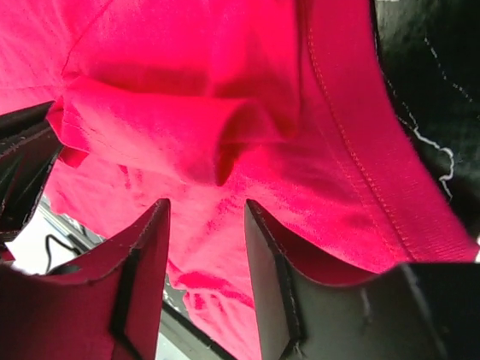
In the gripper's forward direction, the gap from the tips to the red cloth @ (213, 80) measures 4 cm.
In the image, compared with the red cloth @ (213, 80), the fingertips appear lower.
